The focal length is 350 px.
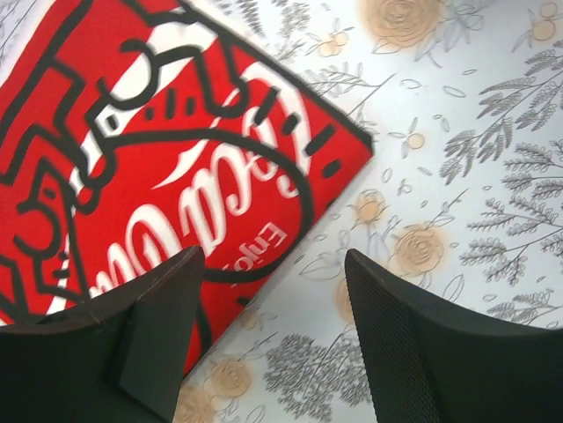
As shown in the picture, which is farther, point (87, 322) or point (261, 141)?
point (261, 141)

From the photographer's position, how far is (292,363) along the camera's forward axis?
0.22 meters

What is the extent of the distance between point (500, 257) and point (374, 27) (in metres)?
0.15

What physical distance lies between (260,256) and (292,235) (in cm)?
2.1

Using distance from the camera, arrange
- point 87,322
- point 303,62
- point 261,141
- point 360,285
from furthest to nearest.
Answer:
point 303,62, point 261,141, point 360,285, point 87,322

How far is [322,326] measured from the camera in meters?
0.22

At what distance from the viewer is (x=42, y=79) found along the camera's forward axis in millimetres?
210

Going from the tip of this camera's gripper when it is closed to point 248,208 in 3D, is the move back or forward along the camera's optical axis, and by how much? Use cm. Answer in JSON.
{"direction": "forward", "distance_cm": 4.2}

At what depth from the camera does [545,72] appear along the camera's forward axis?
0.624ft

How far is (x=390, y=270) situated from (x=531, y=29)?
6.14 inches

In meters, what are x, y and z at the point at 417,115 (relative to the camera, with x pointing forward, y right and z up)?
(0.202, 0.084, 0.059)

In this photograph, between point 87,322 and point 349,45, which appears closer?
point 87,322

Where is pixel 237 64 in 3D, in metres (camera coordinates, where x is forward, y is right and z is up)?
(0.194, -0.021, 0.084)

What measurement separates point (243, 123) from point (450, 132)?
12.0cm

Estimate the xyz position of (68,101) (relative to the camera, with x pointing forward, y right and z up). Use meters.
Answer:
(0.211, -0.127, 0.070)

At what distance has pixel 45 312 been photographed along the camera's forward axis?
0.23 metres

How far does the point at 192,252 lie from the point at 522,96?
0.20 m

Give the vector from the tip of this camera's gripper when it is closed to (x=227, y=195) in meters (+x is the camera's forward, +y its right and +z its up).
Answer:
(0.042, -0.025, 0.029)

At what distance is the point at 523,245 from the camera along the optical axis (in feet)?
0.64

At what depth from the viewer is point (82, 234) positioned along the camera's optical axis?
0.699 feet

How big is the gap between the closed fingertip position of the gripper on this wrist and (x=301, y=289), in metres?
0.08

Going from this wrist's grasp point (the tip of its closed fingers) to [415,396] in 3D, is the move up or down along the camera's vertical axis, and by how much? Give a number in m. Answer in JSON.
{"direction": "down", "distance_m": 0.022}

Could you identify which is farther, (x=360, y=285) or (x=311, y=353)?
(x=311, y=353)

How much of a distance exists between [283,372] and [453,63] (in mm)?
214

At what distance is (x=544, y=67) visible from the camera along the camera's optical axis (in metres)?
0.19

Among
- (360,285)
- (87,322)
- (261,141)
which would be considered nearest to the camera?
(87,322)

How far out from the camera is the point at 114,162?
20.6 cm
